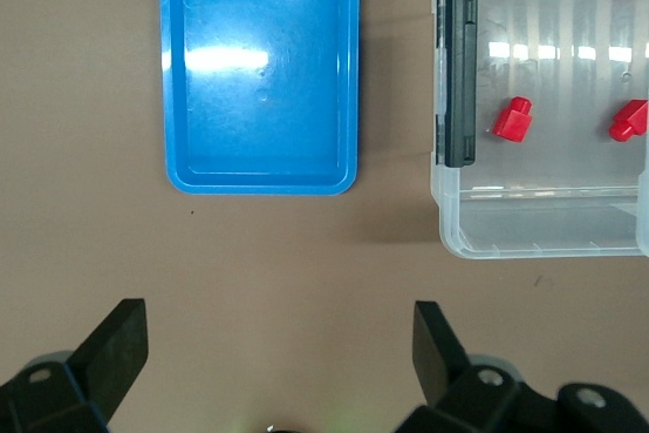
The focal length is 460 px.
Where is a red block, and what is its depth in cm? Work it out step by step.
Pixel: (512, 119)
Edge pixels: (505, 139), (526, 97)
Size in the image = sqrt((526 - 505)**2 + (139 - 97)**2) = 47 px
Actual size ~ 6.2 cm
Distance = focal length * actual size / size in the image = 460 * 6.2 / 47 = 60.7 cm
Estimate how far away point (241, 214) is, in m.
0.66
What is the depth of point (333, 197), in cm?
65.3
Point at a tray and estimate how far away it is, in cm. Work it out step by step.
Pixel: (260, 67)
Edge pixels: (163, 69), (357, 69)
Size in the image = 357 - 163 = 194 px
Actual size ~ 26.2 cm
Distance = focal length * actual size / size in the image = 460 * 26.2 / 194 = 62.1 cm
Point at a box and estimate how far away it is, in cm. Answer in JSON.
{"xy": [539, 223], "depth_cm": 59.6}
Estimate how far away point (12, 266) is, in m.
0.68
